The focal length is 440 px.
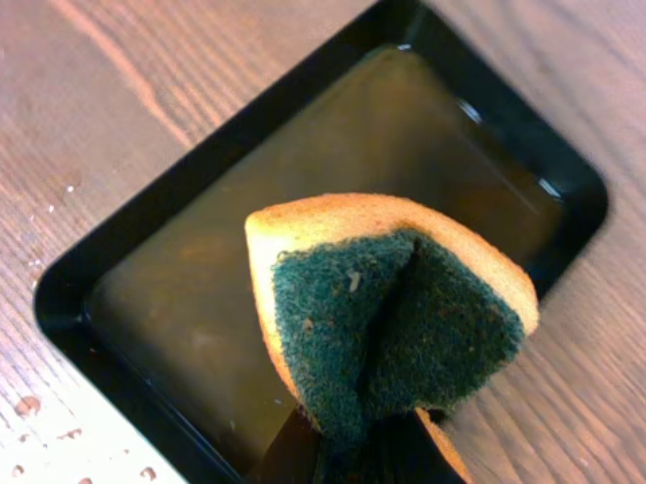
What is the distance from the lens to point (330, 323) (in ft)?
0.23

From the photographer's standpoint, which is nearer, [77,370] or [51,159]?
[77,370]

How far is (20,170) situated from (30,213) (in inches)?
1.03

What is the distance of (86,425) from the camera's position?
236 mm

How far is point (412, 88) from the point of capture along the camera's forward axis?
287mm

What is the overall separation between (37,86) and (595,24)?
0.39 metres

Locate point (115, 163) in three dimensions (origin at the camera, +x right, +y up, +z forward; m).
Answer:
(-0.121, 0.046, 0.263)

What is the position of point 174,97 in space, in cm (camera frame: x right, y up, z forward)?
(-9.1, 8.9, 27.4)

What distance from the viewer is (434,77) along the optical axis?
0.950 ft

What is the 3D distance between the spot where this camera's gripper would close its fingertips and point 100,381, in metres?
0.16

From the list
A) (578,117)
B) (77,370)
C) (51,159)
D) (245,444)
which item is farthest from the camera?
(578,117)

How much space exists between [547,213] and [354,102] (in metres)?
0.15

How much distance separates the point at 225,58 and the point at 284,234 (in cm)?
24.4

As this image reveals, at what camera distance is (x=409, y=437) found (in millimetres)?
65

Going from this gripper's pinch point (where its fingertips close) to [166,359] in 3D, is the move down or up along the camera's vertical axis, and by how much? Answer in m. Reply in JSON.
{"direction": "down", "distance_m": 0.030}

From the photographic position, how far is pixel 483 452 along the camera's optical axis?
0.25m

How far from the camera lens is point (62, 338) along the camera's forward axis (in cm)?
21.1

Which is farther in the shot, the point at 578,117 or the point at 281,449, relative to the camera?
the point at 578,117

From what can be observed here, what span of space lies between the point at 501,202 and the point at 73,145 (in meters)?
0.26

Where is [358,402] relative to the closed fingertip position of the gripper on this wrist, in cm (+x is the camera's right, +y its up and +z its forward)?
(0.1, 0.6, -1.9)

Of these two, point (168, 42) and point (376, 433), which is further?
point (168, 42)

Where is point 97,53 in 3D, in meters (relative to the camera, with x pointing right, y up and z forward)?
(-0.137, 0.116, 0.275)

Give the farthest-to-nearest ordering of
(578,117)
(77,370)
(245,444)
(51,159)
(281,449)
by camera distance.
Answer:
(578,117) > (51,159) > (245,444) > (77,370) > (281,449)

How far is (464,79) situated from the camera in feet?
0.90

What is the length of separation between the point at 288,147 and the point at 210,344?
125 millimetres

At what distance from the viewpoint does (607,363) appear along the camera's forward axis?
268 mm

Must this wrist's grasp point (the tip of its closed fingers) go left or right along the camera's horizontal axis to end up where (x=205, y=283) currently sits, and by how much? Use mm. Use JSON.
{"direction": "left", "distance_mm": 72}
